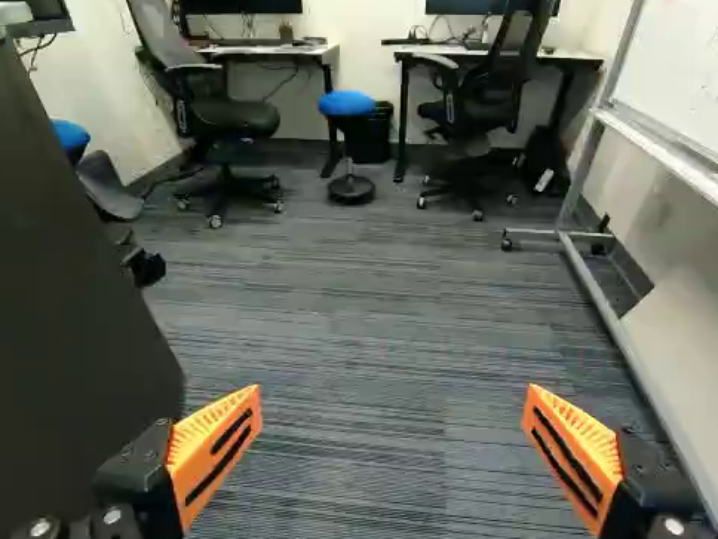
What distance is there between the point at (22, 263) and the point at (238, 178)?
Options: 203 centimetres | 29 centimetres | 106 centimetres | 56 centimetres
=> 203 centimetres
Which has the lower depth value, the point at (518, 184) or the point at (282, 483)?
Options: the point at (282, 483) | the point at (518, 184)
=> the point at (282, 483)
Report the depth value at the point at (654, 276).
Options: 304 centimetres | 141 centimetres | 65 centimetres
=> 141 centimetres
